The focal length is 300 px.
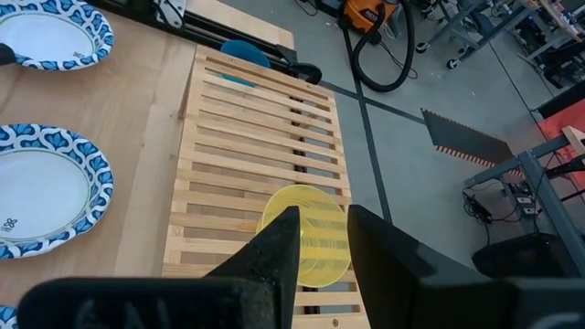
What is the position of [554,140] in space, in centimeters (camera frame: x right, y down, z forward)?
(184.9, -18.8, 207.9)

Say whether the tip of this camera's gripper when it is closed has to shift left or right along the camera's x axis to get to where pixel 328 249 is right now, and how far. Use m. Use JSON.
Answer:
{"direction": "right", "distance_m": 0.034}

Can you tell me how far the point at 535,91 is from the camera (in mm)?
4935

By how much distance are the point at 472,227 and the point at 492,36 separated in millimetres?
2529

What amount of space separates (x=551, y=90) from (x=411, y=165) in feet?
16.140

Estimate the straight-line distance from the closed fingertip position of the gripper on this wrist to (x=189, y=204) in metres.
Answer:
0.256

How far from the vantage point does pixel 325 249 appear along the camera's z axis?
376mm

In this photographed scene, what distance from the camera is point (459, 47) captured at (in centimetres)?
416.1

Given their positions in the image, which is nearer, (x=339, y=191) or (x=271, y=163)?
(x=339, y=191)

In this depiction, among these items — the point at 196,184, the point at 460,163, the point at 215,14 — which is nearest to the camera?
the point at 196,184

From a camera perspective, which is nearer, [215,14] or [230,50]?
[230,50]

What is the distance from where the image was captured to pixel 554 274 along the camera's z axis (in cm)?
174.8

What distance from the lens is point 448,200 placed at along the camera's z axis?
2.340 meters

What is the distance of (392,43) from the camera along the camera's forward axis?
3.254 m

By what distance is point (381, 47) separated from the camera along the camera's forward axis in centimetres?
307.9

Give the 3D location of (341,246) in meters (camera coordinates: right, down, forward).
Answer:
(0.061, 0.102, 0.379)

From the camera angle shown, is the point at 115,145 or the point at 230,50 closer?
the point at 115,145

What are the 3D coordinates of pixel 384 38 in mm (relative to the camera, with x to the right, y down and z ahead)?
(988, -1388, 3201)

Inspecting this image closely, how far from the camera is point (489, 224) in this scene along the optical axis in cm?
243.9

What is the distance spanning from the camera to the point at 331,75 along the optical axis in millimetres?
2407

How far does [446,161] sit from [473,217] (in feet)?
1.734

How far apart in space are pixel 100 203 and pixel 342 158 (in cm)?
35.8

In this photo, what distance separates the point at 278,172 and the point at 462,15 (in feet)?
12.262

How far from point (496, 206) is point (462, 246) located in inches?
31.07

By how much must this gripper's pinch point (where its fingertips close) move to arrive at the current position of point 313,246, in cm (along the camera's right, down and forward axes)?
(1.4, 8.2, 26.5)

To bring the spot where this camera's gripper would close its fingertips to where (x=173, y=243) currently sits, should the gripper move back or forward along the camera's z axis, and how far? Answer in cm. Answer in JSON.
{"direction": "forward", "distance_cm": 19.2}

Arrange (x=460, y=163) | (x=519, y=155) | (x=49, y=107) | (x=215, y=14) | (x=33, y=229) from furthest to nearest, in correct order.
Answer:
(x=460, y=163)
(x=519, y=155)
(x=215, y=14)
(x=49, y=107)
(x=33, y=229)
